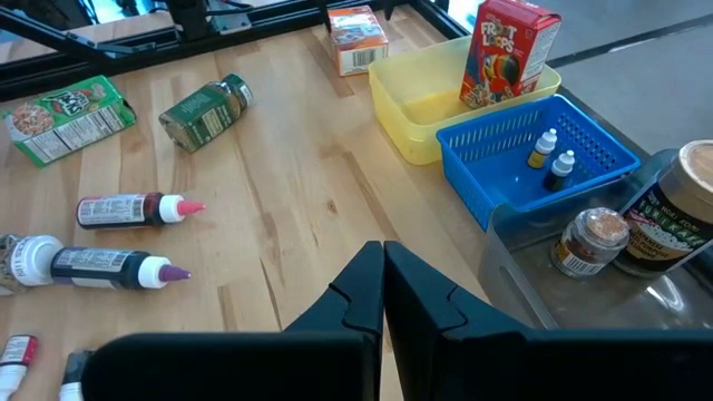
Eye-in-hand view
How do the green spice jar at (208, 110) and the small jar at (591, 244) compare in size? Which is bigger?
The green spice jar
